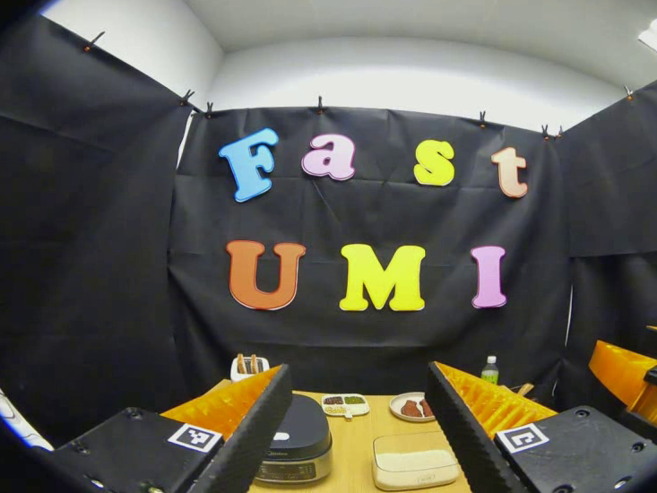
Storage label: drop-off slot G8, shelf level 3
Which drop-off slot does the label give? The label gives drop-off slot G8.
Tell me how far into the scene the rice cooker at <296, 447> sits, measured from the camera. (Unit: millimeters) 355 millimeters
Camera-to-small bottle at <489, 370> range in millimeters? 692 millimeters
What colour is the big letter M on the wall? Yellow
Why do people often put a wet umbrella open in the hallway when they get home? Leaving it open lets air reach the fabric so it dries faster and doesn't turn musty.
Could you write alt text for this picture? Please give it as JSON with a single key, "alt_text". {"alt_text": "Colourful letters spelling Fast UMI on a black curtain, above a table with kitchen items and two gripper fingers in front"}
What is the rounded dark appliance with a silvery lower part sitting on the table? A rice cooker
